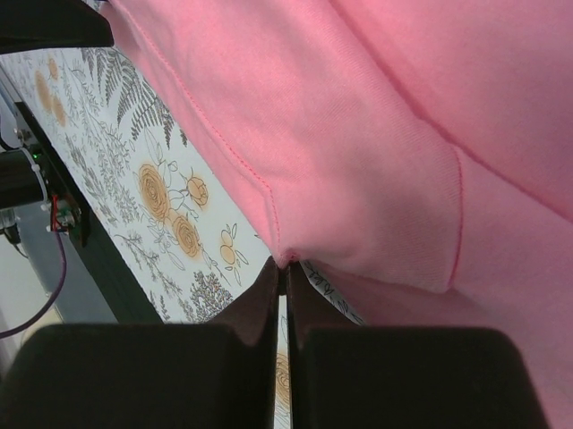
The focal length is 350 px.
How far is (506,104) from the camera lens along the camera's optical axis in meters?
0.082

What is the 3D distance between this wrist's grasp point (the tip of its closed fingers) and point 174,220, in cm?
10.5

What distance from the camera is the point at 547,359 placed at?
0.091 m

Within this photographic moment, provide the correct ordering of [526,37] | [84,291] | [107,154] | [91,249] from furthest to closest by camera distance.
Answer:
[84,291] → [91,249] → [107,154] → [526,37]

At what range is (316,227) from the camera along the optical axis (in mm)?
120

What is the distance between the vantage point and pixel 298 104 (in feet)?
0.360

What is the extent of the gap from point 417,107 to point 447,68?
0.012 meters

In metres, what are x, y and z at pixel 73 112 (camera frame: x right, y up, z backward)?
(-0.182, 0.091, -0.298)

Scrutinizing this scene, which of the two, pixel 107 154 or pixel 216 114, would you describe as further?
pixel 107 154

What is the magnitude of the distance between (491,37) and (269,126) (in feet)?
0.227

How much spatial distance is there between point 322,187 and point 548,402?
0.088 metres

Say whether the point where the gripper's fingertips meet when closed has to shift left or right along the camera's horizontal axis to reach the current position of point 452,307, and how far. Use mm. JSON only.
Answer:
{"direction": "right", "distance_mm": 51}

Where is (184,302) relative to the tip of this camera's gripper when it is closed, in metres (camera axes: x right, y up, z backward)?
(-0.072, -0.041, -0.103)

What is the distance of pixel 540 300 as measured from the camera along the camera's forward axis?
86 millimetres

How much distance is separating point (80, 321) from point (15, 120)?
0.322 meters

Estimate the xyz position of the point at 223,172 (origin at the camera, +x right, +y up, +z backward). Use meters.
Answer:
(-0.028, 0.021, -0.156)

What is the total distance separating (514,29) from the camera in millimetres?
77

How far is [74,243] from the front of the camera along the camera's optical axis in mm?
441

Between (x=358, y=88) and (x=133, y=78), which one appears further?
(x=133, y=78)

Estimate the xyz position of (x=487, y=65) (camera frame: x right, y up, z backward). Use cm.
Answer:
(4.7, 3.6, -8.2)

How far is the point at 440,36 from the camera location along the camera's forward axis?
0.087 m

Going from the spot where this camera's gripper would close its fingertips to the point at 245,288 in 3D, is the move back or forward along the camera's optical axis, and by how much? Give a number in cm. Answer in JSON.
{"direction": "forward", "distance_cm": 4.1}

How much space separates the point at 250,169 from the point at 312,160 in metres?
0.031

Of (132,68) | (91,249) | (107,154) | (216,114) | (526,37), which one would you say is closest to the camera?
(526,37)

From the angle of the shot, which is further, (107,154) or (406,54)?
(107,154)

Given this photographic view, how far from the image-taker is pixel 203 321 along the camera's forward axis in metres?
0.240

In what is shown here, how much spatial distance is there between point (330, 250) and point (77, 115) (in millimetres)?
279
